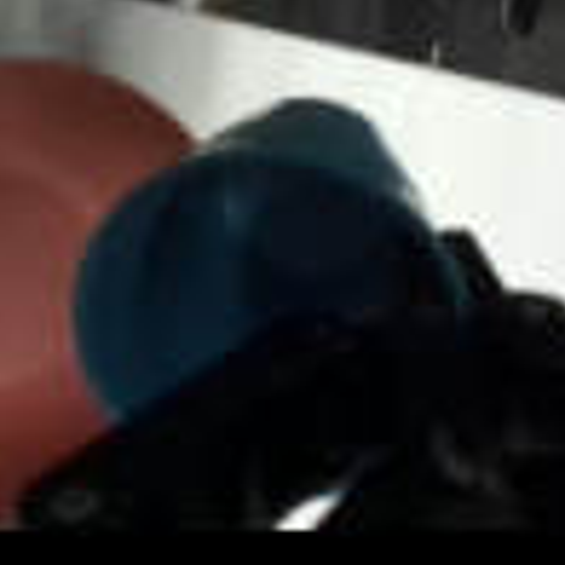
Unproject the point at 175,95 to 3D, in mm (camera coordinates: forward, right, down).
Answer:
(341, -53, -94)

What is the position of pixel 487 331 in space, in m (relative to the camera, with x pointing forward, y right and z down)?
(0.119, 0.035, 0.008)

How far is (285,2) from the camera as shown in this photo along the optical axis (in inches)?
49.53

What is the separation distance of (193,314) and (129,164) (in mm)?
142

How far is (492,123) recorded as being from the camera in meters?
0.465

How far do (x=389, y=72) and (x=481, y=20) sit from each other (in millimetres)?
1274

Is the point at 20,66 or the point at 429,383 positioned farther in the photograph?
the point at 20,66

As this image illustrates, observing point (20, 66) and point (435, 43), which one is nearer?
point (20, 66)

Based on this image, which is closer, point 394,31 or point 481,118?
point 481,118

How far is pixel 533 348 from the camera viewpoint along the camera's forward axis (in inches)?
4.13

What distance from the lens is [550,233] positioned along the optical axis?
1.669ft

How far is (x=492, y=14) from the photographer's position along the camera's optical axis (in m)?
1.539

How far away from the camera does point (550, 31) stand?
164.7cm

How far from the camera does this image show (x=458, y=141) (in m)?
0.448

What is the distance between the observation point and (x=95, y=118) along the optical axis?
282 mm

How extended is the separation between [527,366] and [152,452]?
54 mm

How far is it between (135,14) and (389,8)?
1.189m
